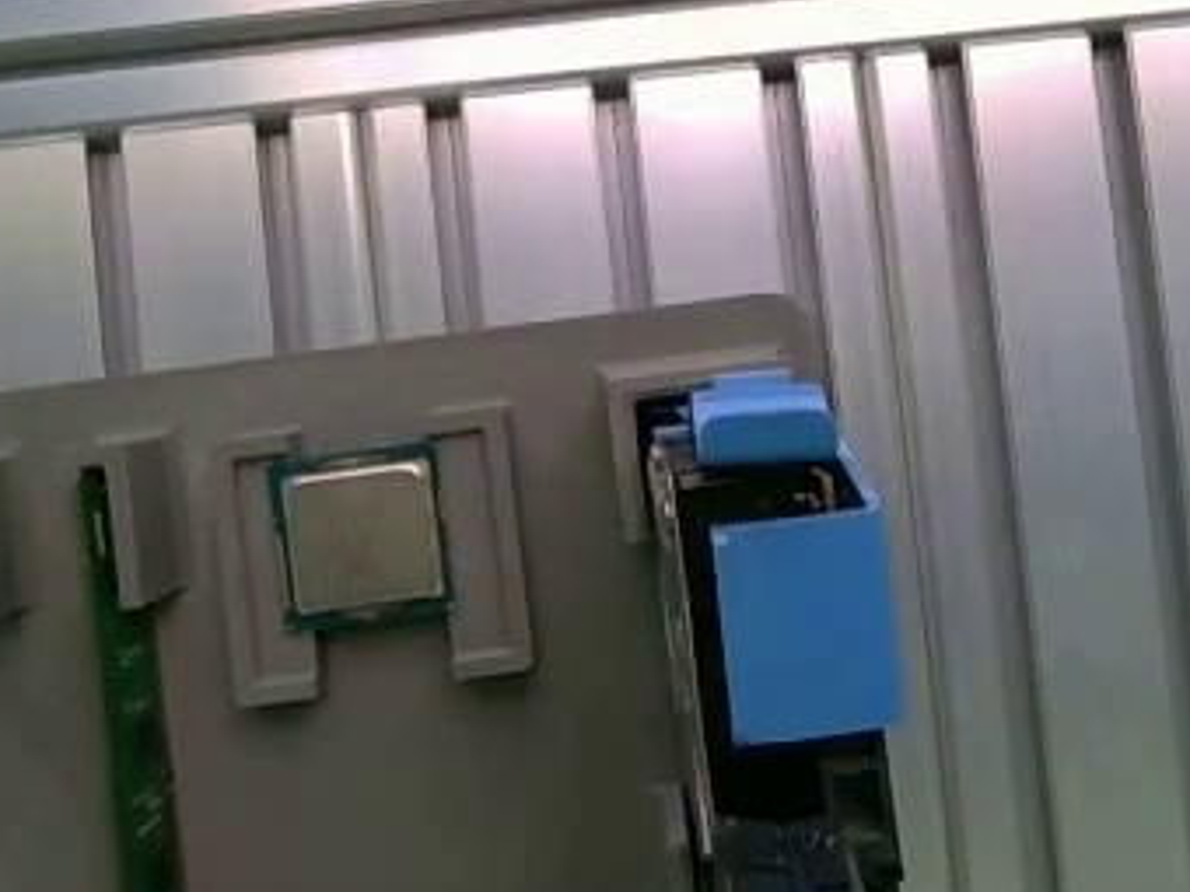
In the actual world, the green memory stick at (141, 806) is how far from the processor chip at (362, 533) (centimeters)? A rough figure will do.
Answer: around 7 cm
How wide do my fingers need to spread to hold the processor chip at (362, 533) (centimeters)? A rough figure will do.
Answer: around 3 cm
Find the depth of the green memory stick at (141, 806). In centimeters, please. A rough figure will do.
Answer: around 29 cm
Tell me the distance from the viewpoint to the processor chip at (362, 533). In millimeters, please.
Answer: around 297 mm
